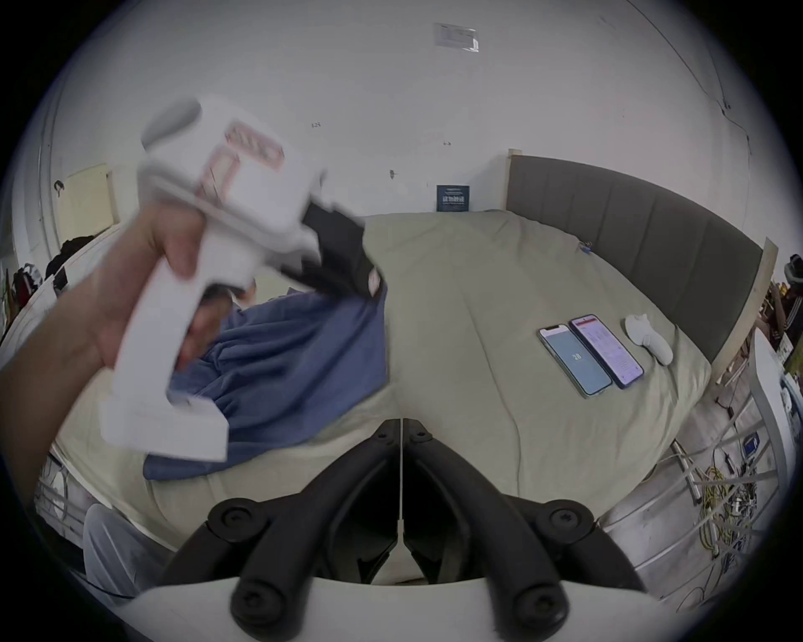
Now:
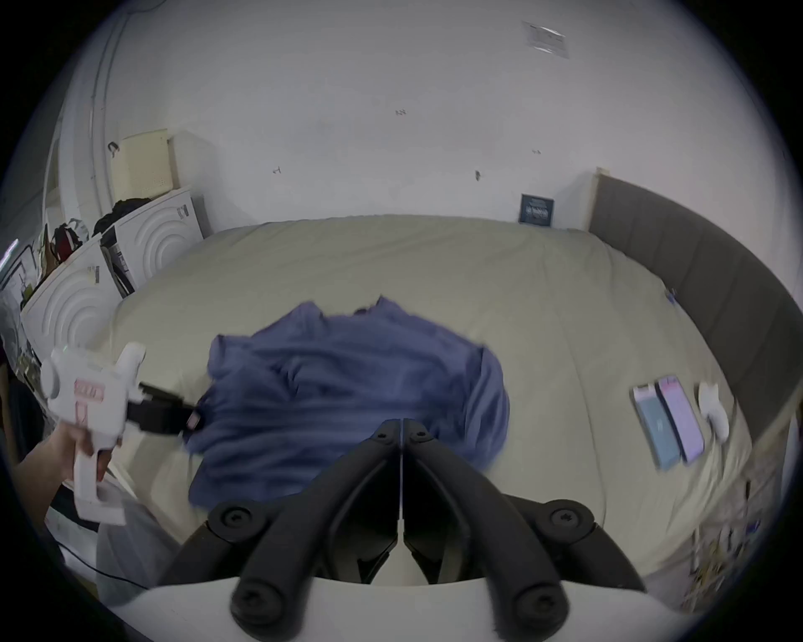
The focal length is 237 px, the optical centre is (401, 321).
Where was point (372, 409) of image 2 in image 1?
[279, 374]
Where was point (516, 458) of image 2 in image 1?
[410, 400]
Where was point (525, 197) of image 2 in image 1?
[440, 188]
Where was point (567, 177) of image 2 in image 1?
[480, 162]
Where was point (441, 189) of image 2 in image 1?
[359, 192]
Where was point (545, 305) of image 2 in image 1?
[445, 274]
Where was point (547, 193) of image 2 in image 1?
[462, 181]
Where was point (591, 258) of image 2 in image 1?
[501, 230]
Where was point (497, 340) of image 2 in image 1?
[394, 308]
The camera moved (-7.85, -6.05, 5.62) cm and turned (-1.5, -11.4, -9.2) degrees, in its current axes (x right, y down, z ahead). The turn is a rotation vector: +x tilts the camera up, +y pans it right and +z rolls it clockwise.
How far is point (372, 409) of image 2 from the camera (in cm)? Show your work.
Same point in image 1: (279, 374)
Lens distortion: too large to triangulate
Depth by eye: about 25.7 cm
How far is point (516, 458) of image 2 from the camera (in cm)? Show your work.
Same point in image 1: (410, 400)
Lens distortion: too large to triangulate
Depth by eye: about 21.9 cm
